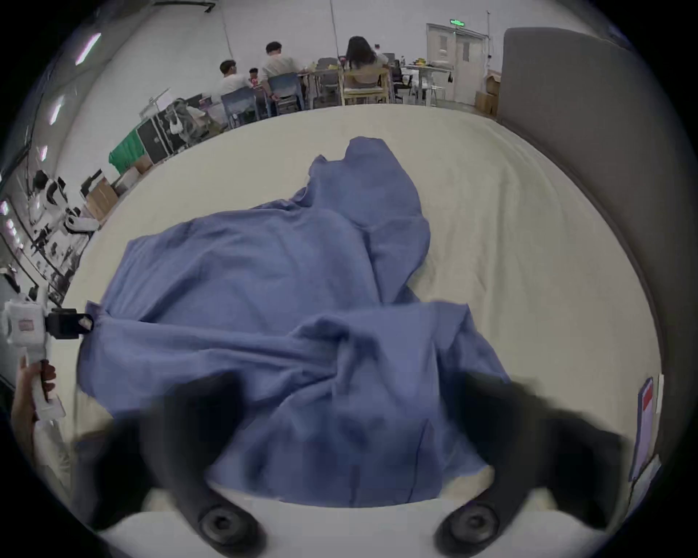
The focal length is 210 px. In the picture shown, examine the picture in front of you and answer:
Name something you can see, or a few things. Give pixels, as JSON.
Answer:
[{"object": "grey headboard", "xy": [567, 114]}]

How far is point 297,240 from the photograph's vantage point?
265mm

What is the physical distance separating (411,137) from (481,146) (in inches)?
6.89

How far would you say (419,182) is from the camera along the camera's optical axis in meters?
0.270

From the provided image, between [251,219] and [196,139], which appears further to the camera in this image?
[196,139]

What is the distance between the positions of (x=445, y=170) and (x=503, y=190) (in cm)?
10.2

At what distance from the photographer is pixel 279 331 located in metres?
0.199

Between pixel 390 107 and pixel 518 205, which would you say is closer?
pixel 518 205

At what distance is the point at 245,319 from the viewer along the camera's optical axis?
21.2 cm

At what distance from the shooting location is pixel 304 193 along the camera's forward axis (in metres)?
0.263

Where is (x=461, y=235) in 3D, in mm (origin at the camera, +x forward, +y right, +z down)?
(206, 125, -49)

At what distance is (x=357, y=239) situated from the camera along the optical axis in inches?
9.07

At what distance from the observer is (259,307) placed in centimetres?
21.9

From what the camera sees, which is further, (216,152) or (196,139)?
(196,139)

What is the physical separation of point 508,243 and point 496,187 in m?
0.134

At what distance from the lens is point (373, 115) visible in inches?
21.16

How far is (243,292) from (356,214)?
0.164m

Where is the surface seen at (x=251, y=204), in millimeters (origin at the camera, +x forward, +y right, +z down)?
(284, -151, -116)
